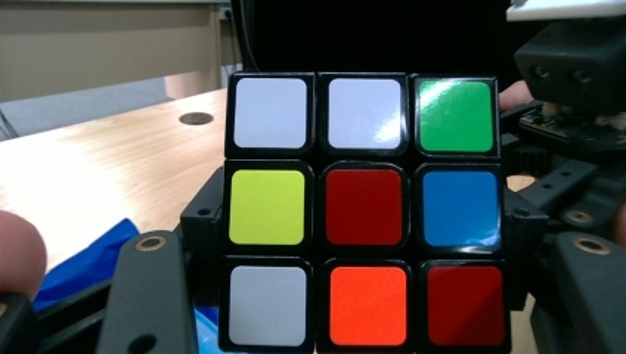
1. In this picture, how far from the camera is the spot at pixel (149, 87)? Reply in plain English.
I'd say 157.1cm.
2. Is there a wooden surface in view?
Yes, there is.
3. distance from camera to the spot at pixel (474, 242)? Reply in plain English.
Estimated at 7.0cm.
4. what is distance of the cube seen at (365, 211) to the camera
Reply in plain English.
7.2cm from the camera.
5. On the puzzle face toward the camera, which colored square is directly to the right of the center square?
The blue square is directly to the right of the dark red center square.
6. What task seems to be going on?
Gripping or handling a puzzle cube
